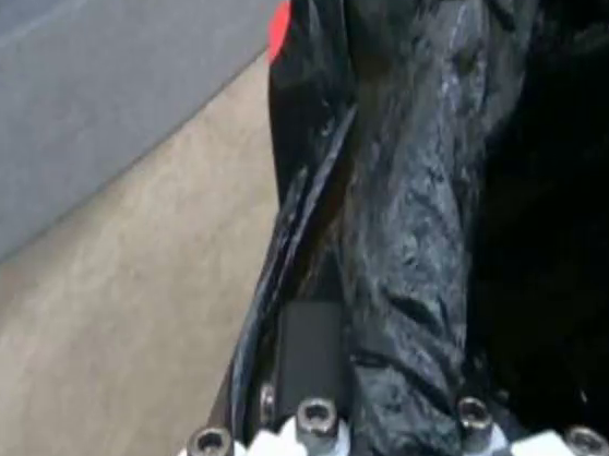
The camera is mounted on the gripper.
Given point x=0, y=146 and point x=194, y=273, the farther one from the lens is point x=194, y=273.
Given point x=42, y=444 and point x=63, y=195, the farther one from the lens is point x=63, y=195.
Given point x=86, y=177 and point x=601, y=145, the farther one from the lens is point x=86, y=177.
